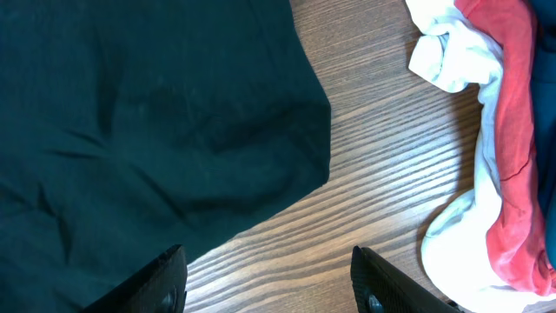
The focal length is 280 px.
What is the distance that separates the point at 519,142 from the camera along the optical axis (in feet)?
0.719

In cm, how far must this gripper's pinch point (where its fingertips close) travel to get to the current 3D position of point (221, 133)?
15.3

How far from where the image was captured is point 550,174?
0.232m

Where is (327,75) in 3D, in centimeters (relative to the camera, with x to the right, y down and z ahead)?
(4.2, -6.5, 22.8)

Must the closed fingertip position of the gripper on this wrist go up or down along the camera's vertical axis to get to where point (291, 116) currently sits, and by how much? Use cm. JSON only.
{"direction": "up", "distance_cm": 6.7}

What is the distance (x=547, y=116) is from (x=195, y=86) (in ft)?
0.883

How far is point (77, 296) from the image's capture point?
10.29 inches

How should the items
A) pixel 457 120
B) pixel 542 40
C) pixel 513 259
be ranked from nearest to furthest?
pixel 542 40, pixel 457 120, pixel 513 259

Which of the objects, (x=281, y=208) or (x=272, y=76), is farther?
(x=281, y=208)

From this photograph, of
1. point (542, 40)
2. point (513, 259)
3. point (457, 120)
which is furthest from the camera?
point (513, 259)

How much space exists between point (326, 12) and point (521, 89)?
6.10 inches

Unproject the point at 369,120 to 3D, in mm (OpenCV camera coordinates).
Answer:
(80, -30, 239)

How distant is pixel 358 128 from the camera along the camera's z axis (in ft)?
0.788

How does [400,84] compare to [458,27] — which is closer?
[458,27]

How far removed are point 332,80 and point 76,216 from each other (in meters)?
0.248

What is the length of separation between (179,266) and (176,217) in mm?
171

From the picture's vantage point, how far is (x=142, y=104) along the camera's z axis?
221mm

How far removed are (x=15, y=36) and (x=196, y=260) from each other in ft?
0.748

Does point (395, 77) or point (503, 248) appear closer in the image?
point (395, 77)

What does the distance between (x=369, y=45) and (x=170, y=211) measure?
0.710ft

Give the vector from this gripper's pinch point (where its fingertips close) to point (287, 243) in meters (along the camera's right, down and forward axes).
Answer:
(0.012, 0.047, 0.168)

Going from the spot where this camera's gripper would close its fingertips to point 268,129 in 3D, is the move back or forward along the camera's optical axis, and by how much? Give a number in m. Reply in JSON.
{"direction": "forward", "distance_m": 0.137}

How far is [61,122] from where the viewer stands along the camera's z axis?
0.221 metres

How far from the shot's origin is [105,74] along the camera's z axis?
0.213 meters

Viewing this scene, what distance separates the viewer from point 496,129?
0.727ft

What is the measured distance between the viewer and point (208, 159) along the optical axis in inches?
9.24

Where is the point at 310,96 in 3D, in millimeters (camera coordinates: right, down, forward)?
(29, -48, 229)
